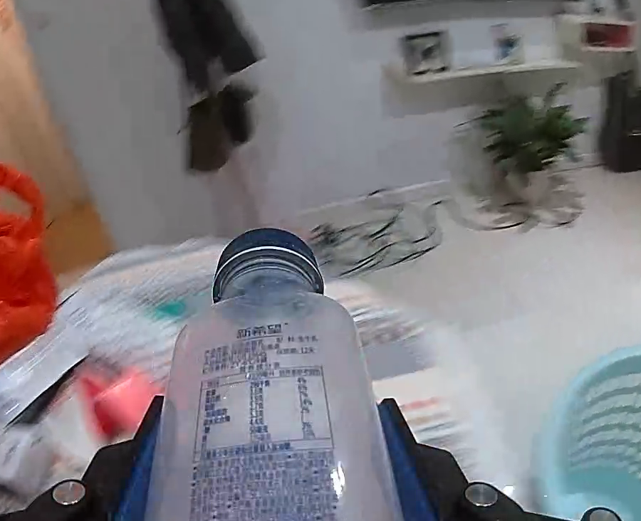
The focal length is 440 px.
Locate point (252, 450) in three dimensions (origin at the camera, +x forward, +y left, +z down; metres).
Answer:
(0.078, 0.013, 0.036)

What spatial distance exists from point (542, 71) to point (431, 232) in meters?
0.984

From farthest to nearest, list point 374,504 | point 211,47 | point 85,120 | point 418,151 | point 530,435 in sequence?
1. point 418,151
2. point 85,120
3. point 211,47
4. point 530,435
5. point 374,504

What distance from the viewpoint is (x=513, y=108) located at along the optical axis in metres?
1.658

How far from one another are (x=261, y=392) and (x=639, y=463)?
1.924 ft

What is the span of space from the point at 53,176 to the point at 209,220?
1975mm

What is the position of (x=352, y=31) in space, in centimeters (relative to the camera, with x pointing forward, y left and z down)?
(163.0, -14.8, -94.3)

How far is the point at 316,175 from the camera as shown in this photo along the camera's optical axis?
1957 millimetres

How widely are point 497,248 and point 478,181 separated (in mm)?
536

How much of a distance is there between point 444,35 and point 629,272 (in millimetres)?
1207

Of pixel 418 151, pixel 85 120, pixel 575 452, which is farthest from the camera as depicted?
pixel 418 151

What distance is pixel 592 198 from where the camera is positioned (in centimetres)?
182.1

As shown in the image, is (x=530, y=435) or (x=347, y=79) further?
(x=347, y=79)

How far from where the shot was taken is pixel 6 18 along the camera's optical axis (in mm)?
2318

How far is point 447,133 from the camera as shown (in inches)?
75.56

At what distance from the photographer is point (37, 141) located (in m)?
2.856

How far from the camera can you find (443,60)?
1707 millimetres

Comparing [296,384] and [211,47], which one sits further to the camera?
[211,47]

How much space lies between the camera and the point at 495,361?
121.5 cm

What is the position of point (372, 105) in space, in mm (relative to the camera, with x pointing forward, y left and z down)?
(1810, -231, -670)

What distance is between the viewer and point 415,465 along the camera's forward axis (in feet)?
0.275

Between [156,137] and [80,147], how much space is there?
363 millimetres

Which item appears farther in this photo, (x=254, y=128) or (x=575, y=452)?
(x=254, y=128)
